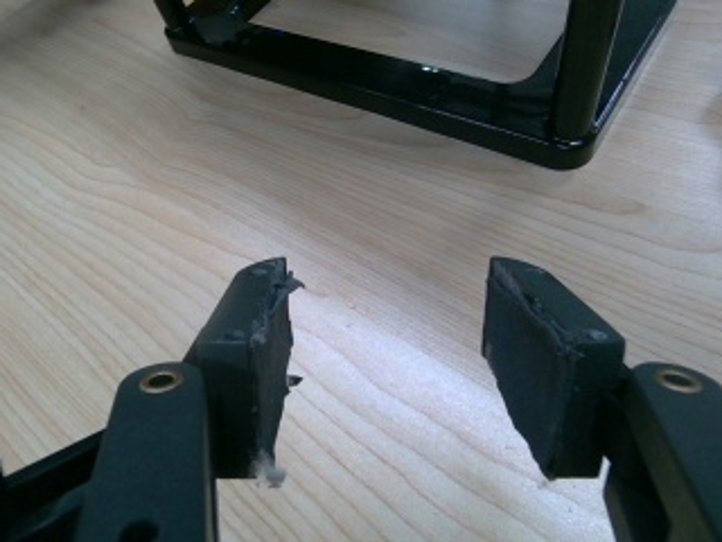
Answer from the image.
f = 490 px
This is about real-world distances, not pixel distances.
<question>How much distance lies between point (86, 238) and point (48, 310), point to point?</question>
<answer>40 mm.</answer>
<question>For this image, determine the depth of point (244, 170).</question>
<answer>245 mm.</answer>
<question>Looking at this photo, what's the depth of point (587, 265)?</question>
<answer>183 mm.</answer>
